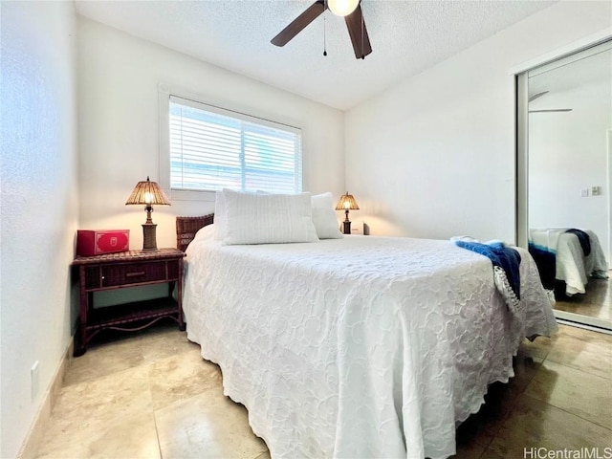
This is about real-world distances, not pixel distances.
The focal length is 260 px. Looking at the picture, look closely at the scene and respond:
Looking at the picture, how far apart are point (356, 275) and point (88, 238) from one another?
2.05m

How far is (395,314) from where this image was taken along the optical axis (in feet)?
2.39

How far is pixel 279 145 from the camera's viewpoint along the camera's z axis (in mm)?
3318

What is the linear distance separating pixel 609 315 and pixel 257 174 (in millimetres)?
3414

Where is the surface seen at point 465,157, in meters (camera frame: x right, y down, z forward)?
(1.65, -0.75, 2.70)

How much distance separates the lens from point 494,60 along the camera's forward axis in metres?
2.47

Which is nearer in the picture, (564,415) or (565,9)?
(564,415)

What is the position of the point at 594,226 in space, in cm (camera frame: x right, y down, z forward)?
(235, -3, 212)

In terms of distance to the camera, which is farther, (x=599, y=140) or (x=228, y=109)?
(x=228, y=109)

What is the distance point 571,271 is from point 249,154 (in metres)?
3.30

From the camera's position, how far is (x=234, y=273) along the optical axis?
1486 mm

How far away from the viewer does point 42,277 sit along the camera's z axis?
1.16 metres

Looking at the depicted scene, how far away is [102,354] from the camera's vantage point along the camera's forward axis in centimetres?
175

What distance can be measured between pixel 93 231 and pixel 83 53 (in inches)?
59.4

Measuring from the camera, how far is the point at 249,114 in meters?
3.01

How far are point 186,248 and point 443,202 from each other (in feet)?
8.93

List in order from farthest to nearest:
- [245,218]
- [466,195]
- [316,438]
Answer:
[466,195]
[245,218]
[316,438]

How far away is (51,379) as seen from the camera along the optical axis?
1.23 meters

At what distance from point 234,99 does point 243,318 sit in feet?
8.34

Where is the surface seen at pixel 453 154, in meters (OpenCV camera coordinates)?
(1.58, -0.81, 2.79)

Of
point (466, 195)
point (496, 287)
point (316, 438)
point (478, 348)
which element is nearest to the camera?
point (316, 438)

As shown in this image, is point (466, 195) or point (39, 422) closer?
point (39, 422)

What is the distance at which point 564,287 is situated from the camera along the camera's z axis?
225cm
